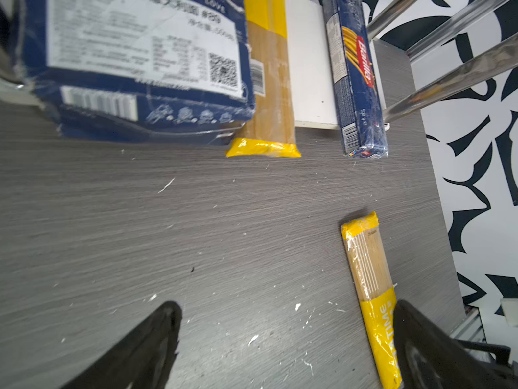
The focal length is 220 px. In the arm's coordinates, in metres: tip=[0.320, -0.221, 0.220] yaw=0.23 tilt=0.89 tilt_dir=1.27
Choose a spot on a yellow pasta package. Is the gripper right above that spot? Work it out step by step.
Yellow pasta package: pixel (359, 232)
Spot straight below the gripper: (191, 275)
Error right in the image ~ 0.273 m
Error up in the image ~ 0.057 m
Image right, in the arm's axes = (cos(yaw), sin(yaw)) = (cos(0.23), sin(0.23)) = (0.974, 0.228)
Image up, in the arm's axes = (-sin(yaw), cos(yaw)) = (-0.228, 0.974)
Move = error right * image right + error up * image up = 0.273 * (0.974, 0.228) + 0.057 * (-0.228, 0.974) = (0.253, 0.118) m
New position = tip + move = (0.320, -0.221) + (0.253, 0.118) = (0.573, -0.103) m
Length of the move = sqrt(0.253**2 + 0.118**2) = 0.279 m
Lined up (within 0.02 m)? 0.279 >= 0.02, so no
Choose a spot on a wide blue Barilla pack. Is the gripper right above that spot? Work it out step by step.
Wide blue Barilla pack: pixel (359, 116)
Spot straight below the gripper: (191, 275)
Error right in the image ~ 0.194 m
Error up in the image ~ 0.207 m
Image right, in the arm's axes = (cos(yaw), sin(yaw)) = (cos(0.23), sin(0.23)) = (0.974, 0.228)
Image up, in the arm's axes = (-sin(yaw), cos(yaw)) = (-0.228, 0.974)
Move = error right * image right + error up * image up = 0.194 * (0.974, 0.228) + 0.207 * (-0.228, 0.974) = (0.142, 0.246) m
New position = tip + move = (0.320, -0.221) + (0.142, 0.246) = (0.462, 0.025) m
Length of the move = sqrt(0.142**2 + 0.246**2) = 0.284 m
Lined up (within 0.02 m)? 0.284 >= 0.02, so no
